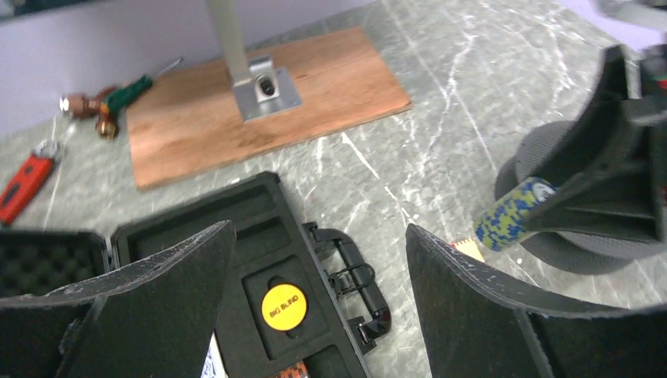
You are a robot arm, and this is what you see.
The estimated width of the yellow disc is 4.9 centimetres.
